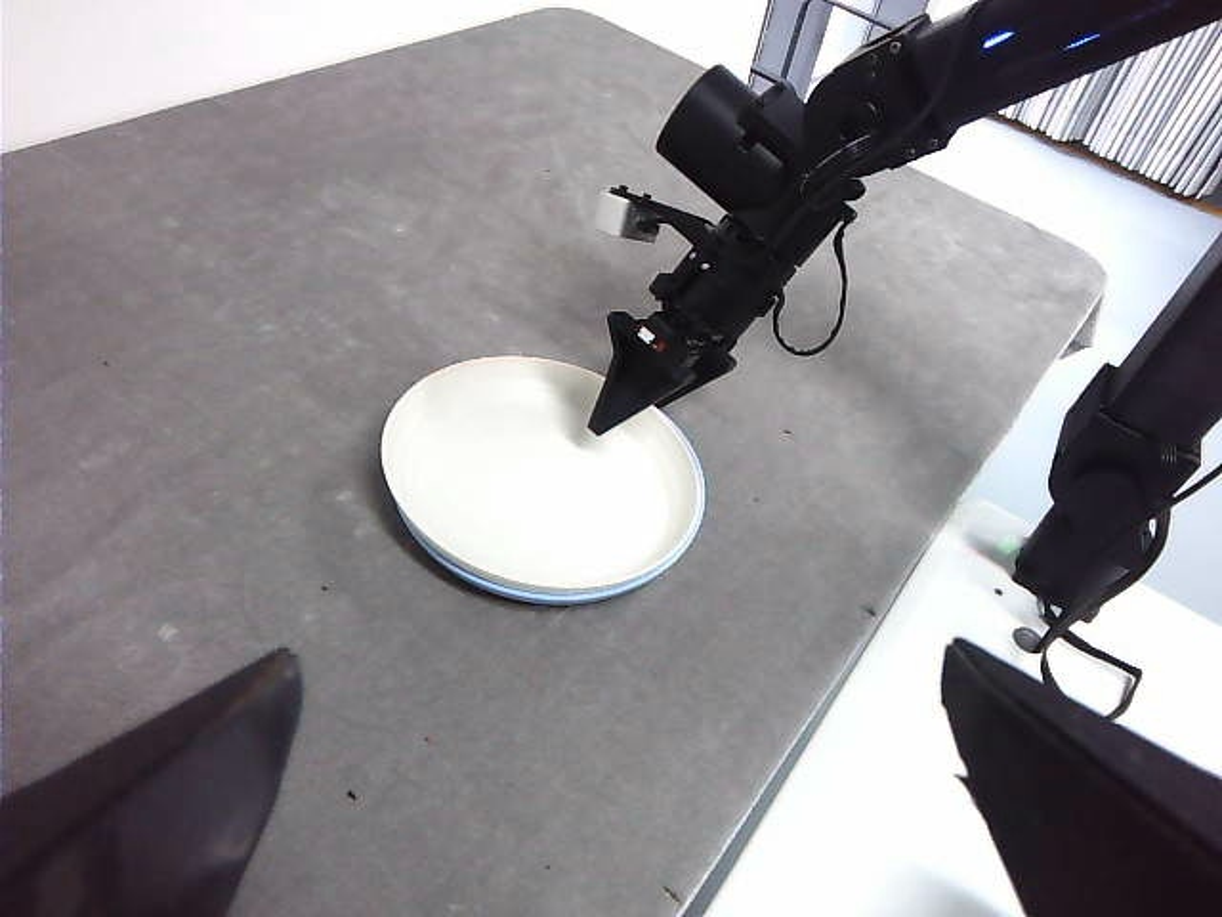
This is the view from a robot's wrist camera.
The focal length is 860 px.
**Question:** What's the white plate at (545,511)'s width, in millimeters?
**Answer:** Approx. 201 mm.

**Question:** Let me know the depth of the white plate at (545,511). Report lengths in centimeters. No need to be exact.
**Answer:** Approx. 54 cm.

